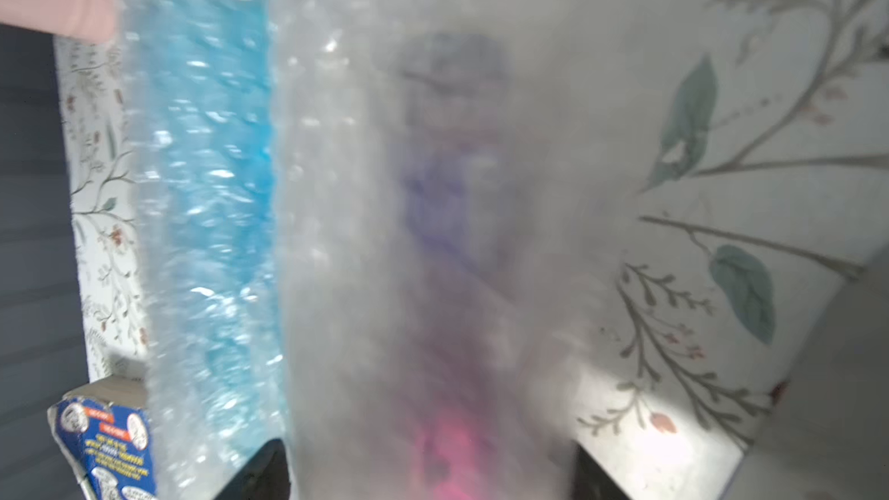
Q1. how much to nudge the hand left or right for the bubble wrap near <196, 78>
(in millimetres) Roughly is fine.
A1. left: 57 millimetres

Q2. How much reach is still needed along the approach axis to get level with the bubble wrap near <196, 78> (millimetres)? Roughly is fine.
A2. 37 millimetres

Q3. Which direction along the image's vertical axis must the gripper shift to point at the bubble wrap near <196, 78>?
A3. up

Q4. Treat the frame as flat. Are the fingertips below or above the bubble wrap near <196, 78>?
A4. below

